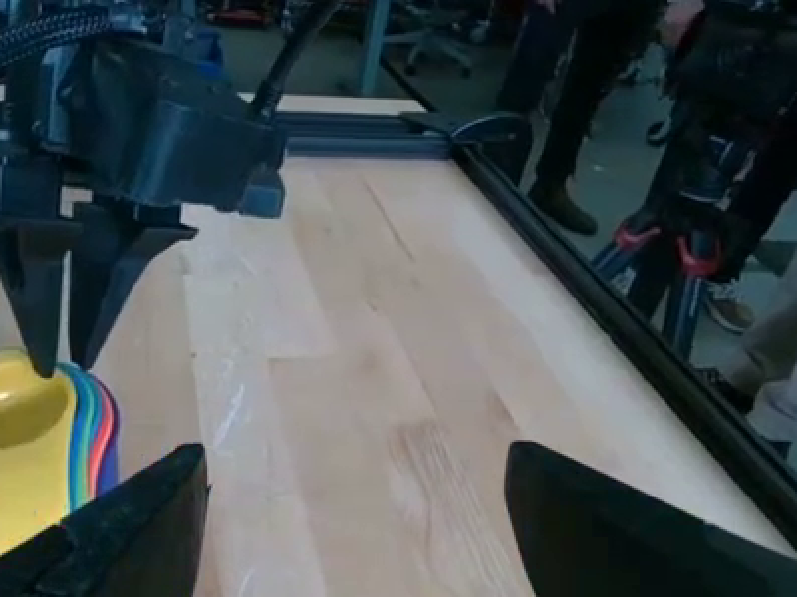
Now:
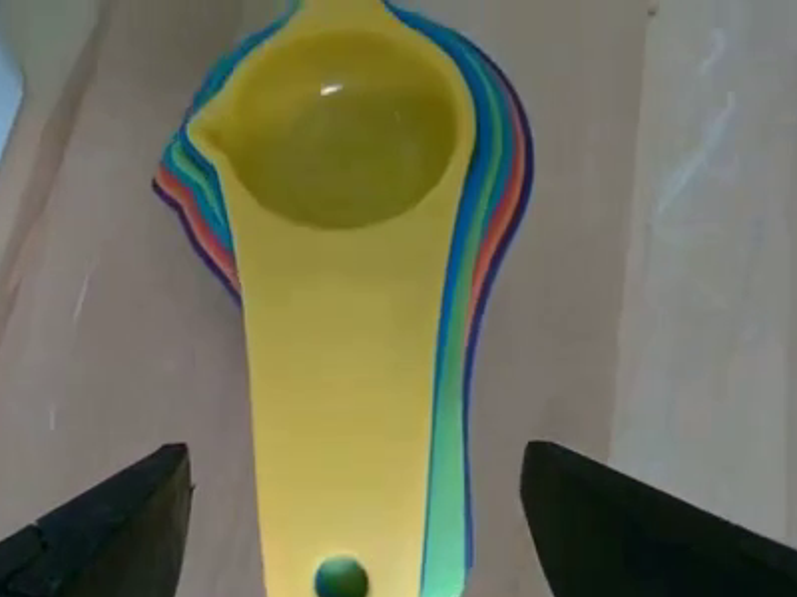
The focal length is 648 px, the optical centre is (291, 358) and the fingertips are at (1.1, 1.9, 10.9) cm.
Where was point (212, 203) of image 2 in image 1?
out of view
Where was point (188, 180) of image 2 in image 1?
out of view
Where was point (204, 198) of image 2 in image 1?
out of view
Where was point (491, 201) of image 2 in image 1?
[92, 426]
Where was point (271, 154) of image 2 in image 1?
out of view
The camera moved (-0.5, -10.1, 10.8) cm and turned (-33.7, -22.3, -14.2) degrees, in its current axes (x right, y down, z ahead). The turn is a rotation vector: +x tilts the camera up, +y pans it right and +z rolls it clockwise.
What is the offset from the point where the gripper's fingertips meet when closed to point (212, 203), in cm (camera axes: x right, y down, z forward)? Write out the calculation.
Match in image 1: out of view, so can't triangulate
Depth: about 13.4 cm
Right of the camera = (x - centre x) * depth / focal length = (212 - 291) * 13.4 / 648 = -1.6 cm
Down from the camera = (y - centre y) * depth / focal length = (203 - 358) * 13.4 / 648 = -3.2 cm
Offset = (right, down, depth) - fingertips = (-1.6, -3.2, 13.4) - (1.1, 1.9, 10.9) = (-2.7, -5.1, 2.5) cm
Between the fingers? no
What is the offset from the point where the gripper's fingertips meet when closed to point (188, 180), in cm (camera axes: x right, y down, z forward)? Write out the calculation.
Match in image 1: out of view, so can't triangulate
Depth: about 13.8 cm
Right of the camera = (x - centre x) * depth / focal length = (188 - 291) * 13.8 / 648 = -2.2 cm
Down from the camera = (y - centre y) * depth / focal length = (180 - 358) * 13.8 / 648 = -3.8 cm
Offset = (right, down, depth) - fingertips = (-2.2, -3.8, 13.8) - (1.1, 1.9, 10.9) = (-3.3, -5.7, 2.9) cm
Between the fingers? no
